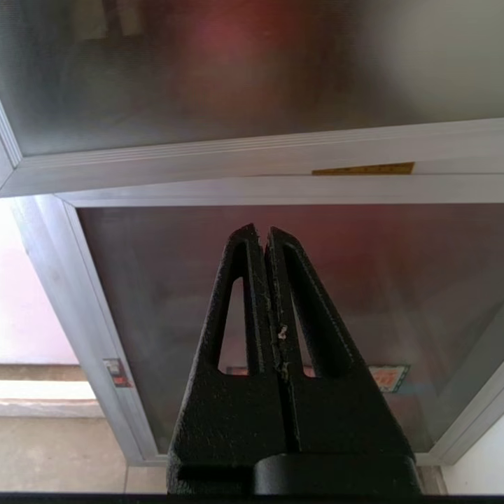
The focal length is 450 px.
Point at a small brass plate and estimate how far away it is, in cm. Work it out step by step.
Location: (363, 169)
Opposite edges: (316, 175), (413, 168)
Span in pixels = sqrt((413 - 316)^2 + (175 - 168)^2) = 97 px
Physical span: about 8.8 cm
Depth = focal length * physical span / span in pixels = 450 * 8.8 / 97 = 40.8 cm
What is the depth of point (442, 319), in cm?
57.7
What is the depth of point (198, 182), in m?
0.428
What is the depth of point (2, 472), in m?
1.091
